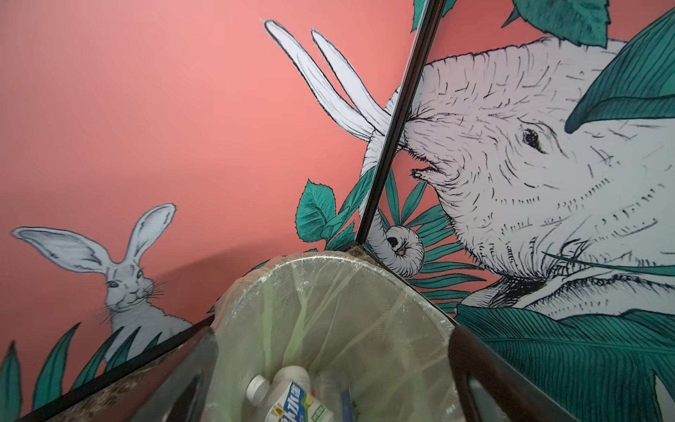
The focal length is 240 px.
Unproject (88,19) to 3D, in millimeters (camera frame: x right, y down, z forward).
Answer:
(-258, -184, 251)

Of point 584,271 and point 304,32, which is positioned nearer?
point 304,32

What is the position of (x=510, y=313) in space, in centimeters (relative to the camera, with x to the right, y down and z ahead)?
(46.5, 26.4, 60.9)

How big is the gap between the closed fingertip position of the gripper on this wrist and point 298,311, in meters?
0.301

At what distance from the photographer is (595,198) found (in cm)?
46.1

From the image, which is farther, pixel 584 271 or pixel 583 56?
pixel 584 271

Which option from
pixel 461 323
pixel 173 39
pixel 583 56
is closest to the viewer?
pixel 173 39

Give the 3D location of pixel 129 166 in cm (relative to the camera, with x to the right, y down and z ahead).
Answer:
(-28.0, -4.8, 33.0)

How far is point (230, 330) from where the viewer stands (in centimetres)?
24.6

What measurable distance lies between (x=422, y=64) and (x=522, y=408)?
2.369ft

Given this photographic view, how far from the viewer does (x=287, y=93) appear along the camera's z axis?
1.473 feet

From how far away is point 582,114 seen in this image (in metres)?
0.450

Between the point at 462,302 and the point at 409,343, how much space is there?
0.481 metres

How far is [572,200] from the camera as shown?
483 millimetres

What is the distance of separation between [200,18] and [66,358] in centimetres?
52.8

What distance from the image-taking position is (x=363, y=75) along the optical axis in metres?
0.561

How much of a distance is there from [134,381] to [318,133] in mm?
559

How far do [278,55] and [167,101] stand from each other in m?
0.191

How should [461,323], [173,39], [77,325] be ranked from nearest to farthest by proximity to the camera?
[173,39], [77,325], [461,323]

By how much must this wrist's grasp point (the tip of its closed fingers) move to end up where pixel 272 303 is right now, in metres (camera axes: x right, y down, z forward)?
(-0.080, 0.080, 0.237)

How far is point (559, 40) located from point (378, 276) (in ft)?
1.794

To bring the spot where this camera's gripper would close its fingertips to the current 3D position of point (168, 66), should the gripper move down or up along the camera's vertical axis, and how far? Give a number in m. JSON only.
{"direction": "up", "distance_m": 0.220}

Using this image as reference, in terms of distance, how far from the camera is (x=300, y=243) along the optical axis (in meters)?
0.678

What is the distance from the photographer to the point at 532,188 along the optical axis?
526mm

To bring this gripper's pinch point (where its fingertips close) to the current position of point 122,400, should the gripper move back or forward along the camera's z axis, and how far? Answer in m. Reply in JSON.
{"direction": "back", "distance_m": 0.033}

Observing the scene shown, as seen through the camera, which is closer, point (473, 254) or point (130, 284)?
point (130, 284)

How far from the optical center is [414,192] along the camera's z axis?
0.733m
